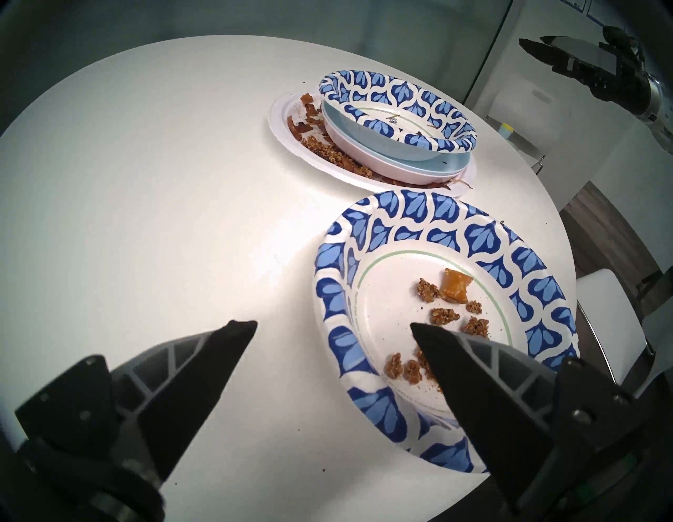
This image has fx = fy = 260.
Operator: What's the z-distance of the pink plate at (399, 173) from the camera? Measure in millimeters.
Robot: Depth: 242 mm.
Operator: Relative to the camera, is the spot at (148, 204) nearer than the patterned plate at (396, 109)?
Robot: yes
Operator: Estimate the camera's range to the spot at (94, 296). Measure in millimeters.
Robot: Its depth is about 134 mm.
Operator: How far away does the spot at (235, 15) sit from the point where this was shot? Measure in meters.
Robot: Estimated at 0.591 m.
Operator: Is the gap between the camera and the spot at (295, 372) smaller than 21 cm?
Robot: yes
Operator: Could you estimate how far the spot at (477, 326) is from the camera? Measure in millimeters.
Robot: It's roughly 172 mm from the lens.
